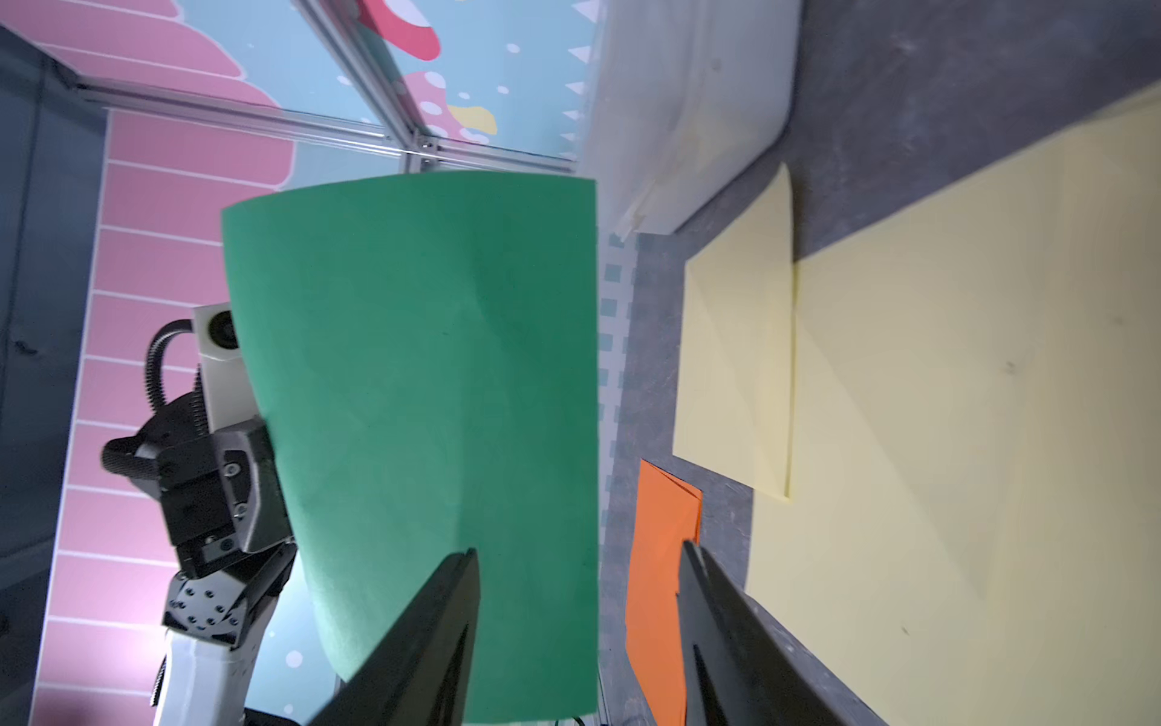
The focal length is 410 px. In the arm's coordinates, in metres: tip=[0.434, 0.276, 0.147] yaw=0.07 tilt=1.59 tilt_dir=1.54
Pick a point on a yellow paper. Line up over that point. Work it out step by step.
Yellow paper: at (735, 369)
Spot straight below the gripper: (1099, 656)
Offset right in the image: about -0.018 m
Offset up in the image: about 0.211 m
Image right, in the arm's axes = (cos(yaw), sin(yaw)) = (cos(0.07), sin(0.07)) = (0.998, 0.070)
Image up, in the arm's axes = (-sin(yaw), cos(yaw)) = (-0.070, 0.998)
Move = offset right * image right + offset up * image up = -0.018 * (0.998, 0.070) + 0.211 * (-0.070, 0.998) = (-0.033, 0.209) m
New position = tip + move = (0.434, 0.276) + (-0.033, 0.209) = (0.401, 0.485) m
Length of the move = sqrt((-0.033)^2 + 0.209^2) = 0.212 m
Already lined up (within 0.02 m)? 0.212 >= 0.02, so no
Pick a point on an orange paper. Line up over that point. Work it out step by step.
Orange paper: at (667, 497)
Spot straight below the gripper: (1099, 656)
Offset right in the image: about -0.179 m
Offset up in the image: about 0.269 m
Image right, in the arm's axes = (cos(yaw), sin(yaw)) = (cos(0.07), sin(0.07)) = (0.998, 0.070)
Image up, in the arm's axes = (-sin(yaw), cos(yaw)) = (-0.070, 0.998)
Move = offset right * image right + offset up * image up = -0.179 * (0.998, 0.070) + 0.269 * (-0.070, 0.998) = (-0.197, 0.256) m
New position = tip + move = (0.434, 0.276) + (-0.197, 0.256) = (0.237, 0.532) m
Length of the move = sqrt((-0.197)^2 + 0.256^2) = 0.323 m
Already lined up (within 0.02 m)? 0.323 >= 0.02, so no
